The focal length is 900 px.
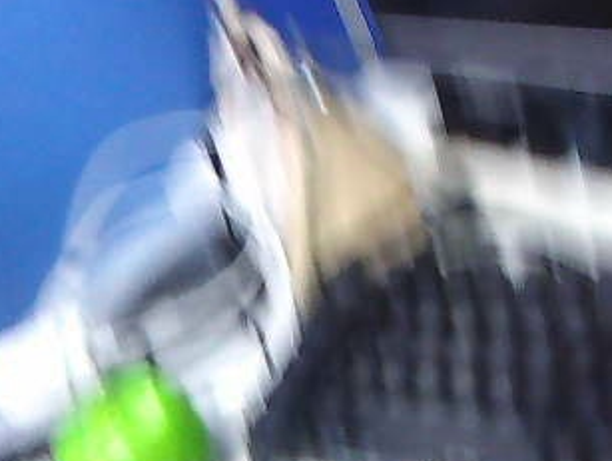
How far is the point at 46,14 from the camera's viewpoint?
62.8cm

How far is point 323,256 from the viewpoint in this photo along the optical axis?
57.7cm

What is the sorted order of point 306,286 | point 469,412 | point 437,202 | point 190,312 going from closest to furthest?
point 469,412, point 437,202, point 306,286, point 190,312

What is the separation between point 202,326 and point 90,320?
7.5 centimetres

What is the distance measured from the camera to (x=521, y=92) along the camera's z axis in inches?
21.06

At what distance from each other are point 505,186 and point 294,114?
0.137 m

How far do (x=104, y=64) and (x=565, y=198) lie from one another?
34.4cm

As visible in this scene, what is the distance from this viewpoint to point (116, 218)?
0.693 metres

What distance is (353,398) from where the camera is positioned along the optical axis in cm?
46.2

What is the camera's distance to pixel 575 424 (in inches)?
15.40

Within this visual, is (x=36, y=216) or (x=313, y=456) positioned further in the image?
(x=36, y=216)

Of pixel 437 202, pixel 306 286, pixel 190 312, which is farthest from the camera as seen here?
pixel 190 312

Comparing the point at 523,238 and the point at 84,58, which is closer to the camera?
the point at 523,238

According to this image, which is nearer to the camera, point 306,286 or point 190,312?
point 306,286

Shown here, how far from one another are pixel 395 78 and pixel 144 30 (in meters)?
0.235

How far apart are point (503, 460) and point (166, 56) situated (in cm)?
41.7

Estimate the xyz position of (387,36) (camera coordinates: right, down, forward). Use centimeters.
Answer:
(4.6, -10.9, 50.4)

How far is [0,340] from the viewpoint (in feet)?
2.164

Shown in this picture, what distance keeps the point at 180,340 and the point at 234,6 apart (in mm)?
236

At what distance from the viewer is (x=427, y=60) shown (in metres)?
0.490

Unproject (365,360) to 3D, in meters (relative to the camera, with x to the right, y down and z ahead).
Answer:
(0.031, 0.067, 0.478)

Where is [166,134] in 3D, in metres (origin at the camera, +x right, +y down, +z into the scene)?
(-0.109, -0.075, 0.703)

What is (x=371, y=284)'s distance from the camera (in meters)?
0.505
